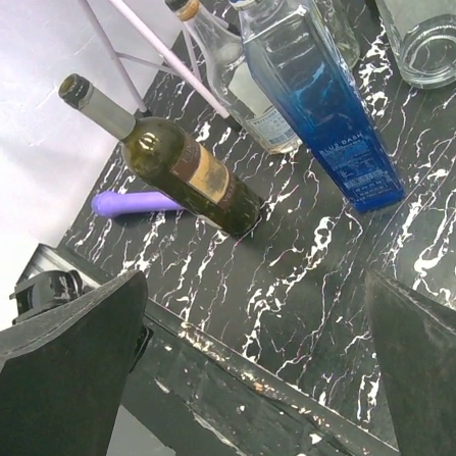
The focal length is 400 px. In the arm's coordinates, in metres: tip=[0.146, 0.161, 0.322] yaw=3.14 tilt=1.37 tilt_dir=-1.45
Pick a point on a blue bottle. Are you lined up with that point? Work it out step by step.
Blue bottle: pixel (295, 60)
Going straight down, the gripper lands at: (423, 373)
Error right in the picture ≈ -0.008 m
Error up in the picture ≈ 0.192 m
Picture right, in the arm's axes = (cos(yaw), sin(yaw)) = (cos(3.14), sin(3.14)) = (-1.000, 0.002)
Picture up, in the arm's axes = (-sin(yaw), cos(yaw)) = (-0.002, -1.000)
Move = error right · picture right + error up · picture up = -0.008 · (-1.000, 0.002) + 0.192 · (-0.002, -1.000) = (0.008, -0.192) m
Target = tip + move = (0.146, 0.161) + (0.008, -0.192) = (0.154, -0.031) m
Length of the move = √(0.008² + (-0.192)²) = 0.192 m
Lined up (within 0.02 m)? 0.192 ≥ 0.02, so no
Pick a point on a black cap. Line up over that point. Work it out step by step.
Black cap: pixel (72, 90)
Going straight down, the gripper lands at: (423, 373)
Error right in the picture ≈ -0.203 m
Error up in the picture ≈ 0.222 m
Picture right, in the arm's axes = (cos(yaw), sin(yaw)) = (cos(3.14), sin(3.14)) = (-1.000, 0.002)
Picture up, in the arm's axes = (-sin(yaw), cos(yaw)) = (-0.002, -1.000)
Move = error right · picture right + error up · picture up = -0.203 · (-1.000, 0.002) + 0.222 · (-0.002, -1.000) = (0.203, -0.222) m
Target = tip + move = (0.146, 0.161) + (0.203, -0.222) = (0.349, -0.061) m
Length of the move = √(0.203² + (-0.222)²) = 0.301 m
Lined up before moving (within 0.02 m)? 0.301 ≥ 0.02, so no
